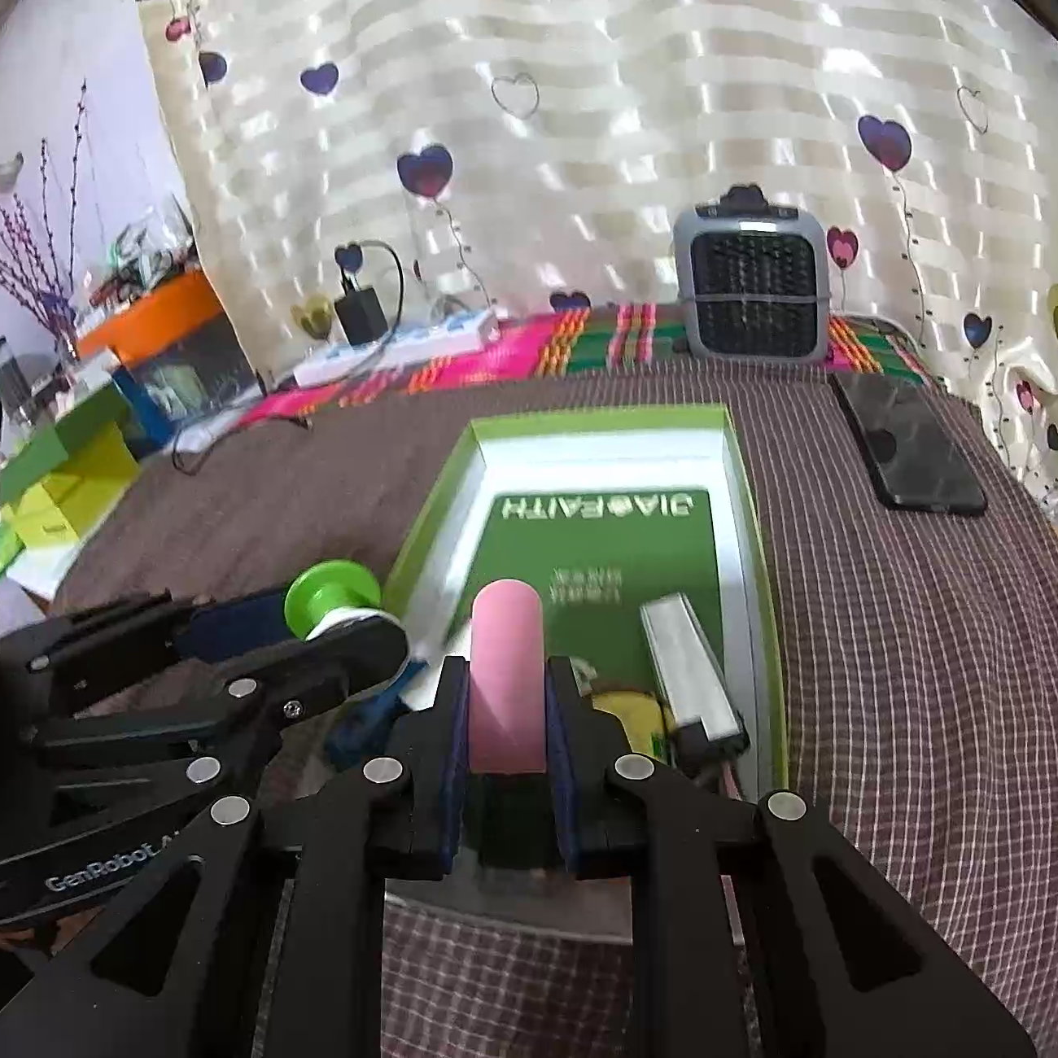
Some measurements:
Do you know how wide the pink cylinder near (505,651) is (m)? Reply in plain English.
The estimated width of the pink cylinder near (505,651) is 0.017 m.
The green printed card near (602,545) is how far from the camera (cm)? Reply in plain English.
From where the picture was taken, the green printed card near (602,545) is about 23.7 cm away.
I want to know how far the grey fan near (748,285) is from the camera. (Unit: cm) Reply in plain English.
Measured from the camera, the grey fan near (748,285) is 29.5 cm away.
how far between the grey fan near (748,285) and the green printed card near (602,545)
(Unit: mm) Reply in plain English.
The distance from the grey fan near (748,285) to the green printed card near (602,545) is 237 mm.
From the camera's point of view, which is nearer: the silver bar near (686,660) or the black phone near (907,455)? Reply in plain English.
Between the silver bar near (686,660) and the black phone near (907,455), the one closer to the camera is the silver bar.
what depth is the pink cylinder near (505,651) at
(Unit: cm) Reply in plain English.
The distance between the lens and the pink cylinder near (505,651) is 11.6 cm.
